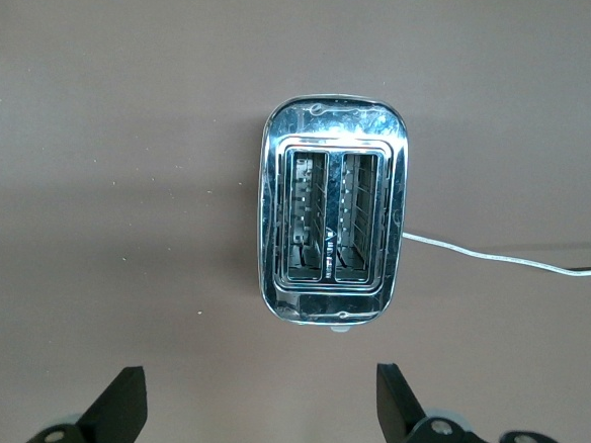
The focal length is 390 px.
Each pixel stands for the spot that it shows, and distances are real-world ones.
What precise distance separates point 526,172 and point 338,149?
35.8 centimetres

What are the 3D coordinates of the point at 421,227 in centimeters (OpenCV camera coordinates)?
(19.3, 0.9, 60.5)

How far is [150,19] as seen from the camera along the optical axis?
1.777ft

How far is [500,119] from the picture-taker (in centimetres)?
57.8

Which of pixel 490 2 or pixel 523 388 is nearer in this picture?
pixel 490 2

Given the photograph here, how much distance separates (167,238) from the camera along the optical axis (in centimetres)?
59.7

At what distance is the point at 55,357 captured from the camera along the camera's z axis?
24.80 inches

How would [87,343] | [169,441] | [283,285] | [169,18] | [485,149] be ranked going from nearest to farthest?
[283,285] < [169,18] < [485,149] < [87,343] < [169,441]

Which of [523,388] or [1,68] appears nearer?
[1,68]

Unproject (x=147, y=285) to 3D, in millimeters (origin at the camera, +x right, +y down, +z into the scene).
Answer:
(-234, 102, 610)

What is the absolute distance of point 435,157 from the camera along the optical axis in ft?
1.923

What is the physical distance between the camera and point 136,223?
59.0cm

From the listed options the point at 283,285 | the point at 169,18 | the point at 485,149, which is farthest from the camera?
the point at 485,149

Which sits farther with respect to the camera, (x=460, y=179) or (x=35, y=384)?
(x=35, y=384)

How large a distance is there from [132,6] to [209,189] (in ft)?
0.894

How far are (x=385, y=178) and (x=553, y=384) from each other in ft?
1.749

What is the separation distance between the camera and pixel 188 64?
21.79 inches

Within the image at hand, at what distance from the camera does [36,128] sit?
0.559 m

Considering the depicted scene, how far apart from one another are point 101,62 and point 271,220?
36.0 centimetres

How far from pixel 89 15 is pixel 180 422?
650 mm

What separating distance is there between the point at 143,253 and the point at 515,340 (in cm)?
61.9

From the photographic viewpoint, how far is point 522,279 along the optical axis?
2.052ft

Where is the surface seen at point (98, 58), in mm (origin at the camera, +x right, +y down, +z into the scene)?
(-278, -231, 548)
